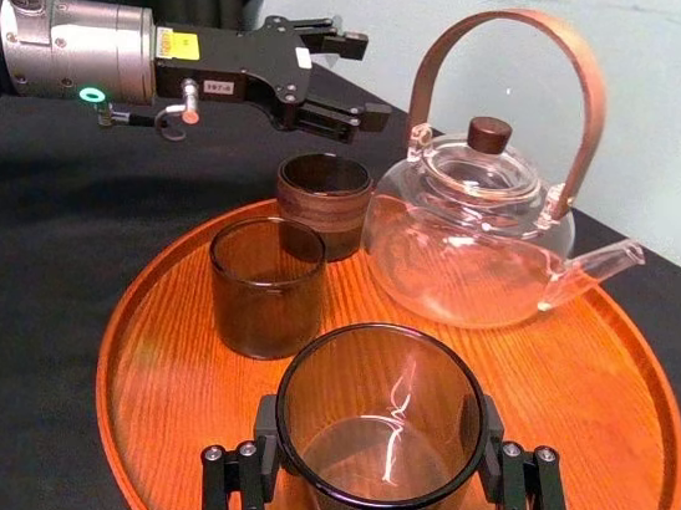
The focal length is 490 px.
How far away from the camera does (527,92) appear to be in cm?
51.4

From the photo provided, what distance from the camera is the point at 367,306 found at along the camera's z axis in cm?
33.6

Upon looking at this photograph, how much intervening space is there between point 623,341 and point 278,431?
263 mm

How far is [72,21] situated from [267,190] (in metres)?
0.213

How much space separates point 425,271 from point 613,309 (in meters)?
0.142

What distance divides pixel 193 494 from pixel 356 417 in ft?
0.280

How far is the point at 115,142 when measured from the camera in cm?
52.2

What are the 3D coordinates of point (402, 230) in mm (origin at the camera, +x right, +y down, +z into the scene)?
(39, -15, 308)

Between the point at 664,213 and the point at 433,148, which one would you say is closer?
the point at 433,148

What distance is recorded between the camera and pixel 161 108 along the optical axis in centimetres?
59.7

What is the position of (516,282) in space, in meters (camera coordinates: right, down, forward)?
(0.107, 0.017, 0.295)

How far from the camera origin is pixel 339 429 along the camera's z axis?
7.89 inches

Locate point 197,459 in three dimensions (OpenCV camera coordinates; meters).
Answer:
(-0.069, 0.098, 0.235)

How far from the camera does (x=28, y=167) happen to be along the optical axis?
0.464 meters

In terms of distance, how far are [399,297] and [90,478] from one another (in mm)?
197

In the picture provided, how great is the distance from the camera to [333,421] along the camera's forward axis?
201 mm

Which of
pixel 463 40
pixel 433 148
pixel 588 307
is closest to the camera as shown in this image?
pixel 433 148

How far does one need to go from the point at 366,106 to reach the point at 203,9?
0.717 m

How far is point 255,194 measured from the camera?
1.493 ft

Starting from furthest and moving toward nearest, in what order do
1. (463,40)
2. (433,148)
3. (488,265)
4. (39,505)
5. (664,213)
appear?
(463,40) → (664,213) → (433,148) → (488,265) → (39,505)

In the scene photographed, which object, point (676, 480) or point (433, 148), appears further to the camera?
point (433, 148)

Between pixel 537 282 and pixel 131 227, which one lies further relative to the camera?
pixel 131 227

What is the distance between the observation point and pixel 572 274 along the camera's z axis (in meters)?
0.291
